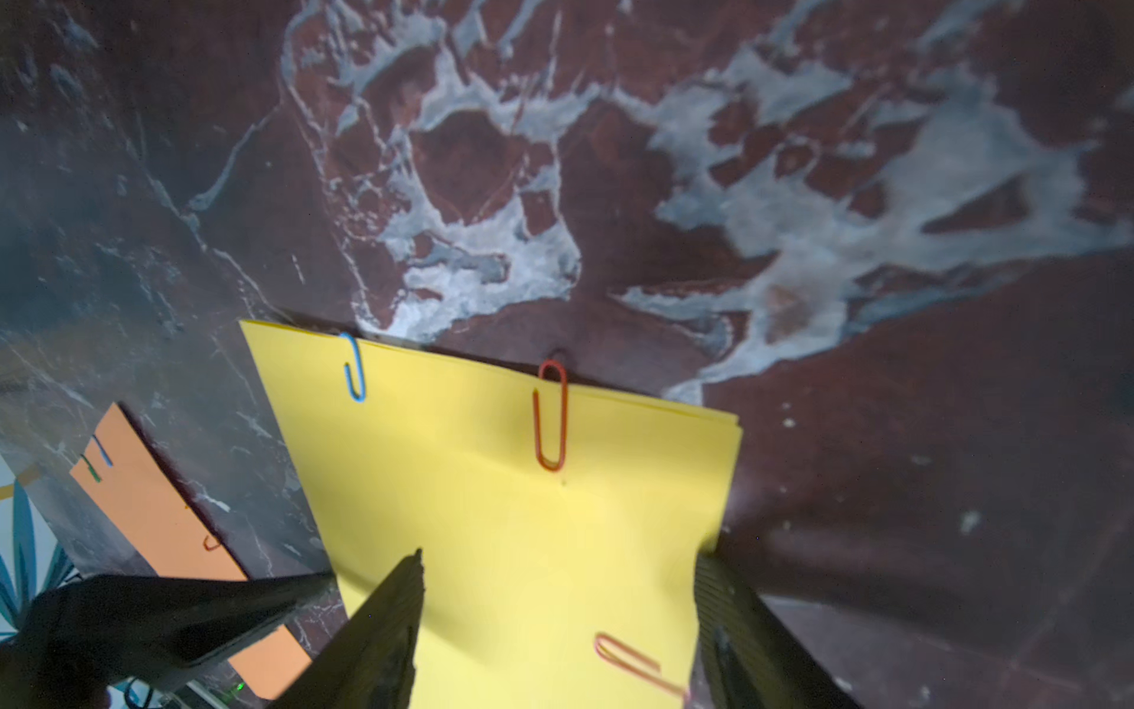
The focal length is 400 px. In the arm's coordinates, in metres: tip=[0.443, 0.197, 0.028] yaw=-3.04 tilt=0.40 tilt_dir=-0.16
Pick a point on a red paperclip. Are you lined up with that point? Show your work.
Red paperclip: pixel (551, 417)
Where the gripper would land: (578, 534)
Gap right in the image ≈ -0.007 m
Gap up in the image ≈ 0.032 m
Image right, in the arm's axes = (cos(yaw), sin(yaw)) = (cos(-3.04), sin(-3.04)) = (-0.995, -0.101)
Image up, in the arm's axes = (-sin(yaw), cos(yaw)) = (0.101, -0.995)
Move = gap right × image right + gap up × image up = -0.007 × (-0.995, -0.101) + 0.032 × (0.101, -0.995) = (0.010, -0.031) m
Goal = tip + move = (0.443, 0.197) + (0.010, -0.031) = (0.453, 0.166) m
Distance to move = √(0.010² + (-0.031)²) = 0.033 m
Lined up (within 0.02 m)? 0.033 ≥ 0.02, so no
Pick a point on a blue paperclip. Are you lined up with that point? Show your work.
Blue paperclip: pixel (355, 374)
Where the gripper would land: (578, 534)
Gap right in the image ≈ -0.073 m
Gap up in the image ≈ 0.031 m
Image right, in the arm's axes = (cos(yaw), sin(yaw)) = (cos(-3.04), sin(-3.04)) = (-0.995, -0.101)
Image up, in the arm's axes = (-sin(yaw), cos(yaw)) = (0.101, -0.995)
Move = gap right × image right + gap up × image up = -0.073 × (-0.995, -0.101) + 0.031 × (0.101, -0.995) = (0.076, -0.023) m
Goal = tip + move = (0.443, 0.197) + (0.076, -0.023) = (0.519, 0.174) m
Distance to move = √(0.076² + (-0.023)²) = 0.079 m
Lined up (within 0.02 m)? 0.079 ≥ 0.02, so no
